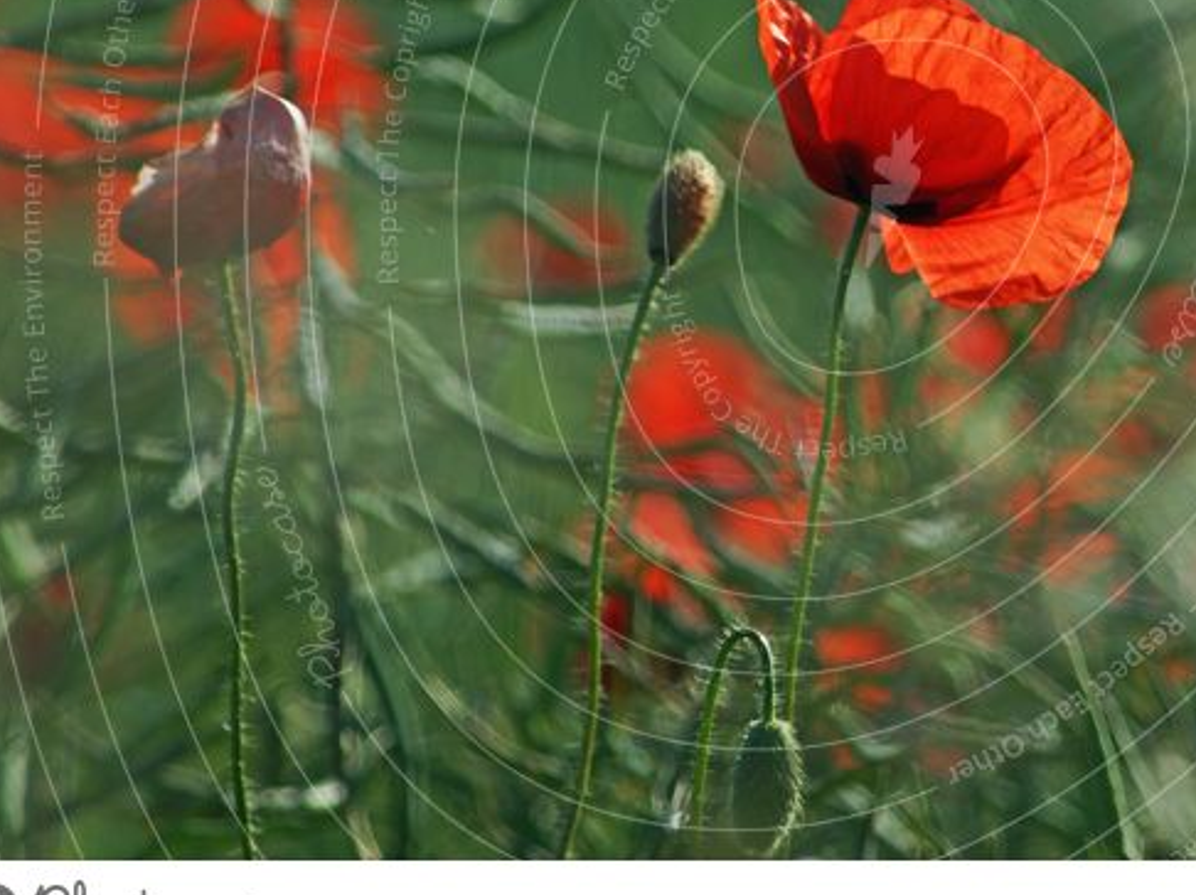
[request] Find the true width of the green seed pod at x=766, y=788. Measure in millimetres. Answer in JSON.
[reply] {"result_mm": 11}
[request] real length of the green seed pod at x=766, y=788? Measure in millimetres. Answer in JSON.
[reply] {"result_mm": 21}
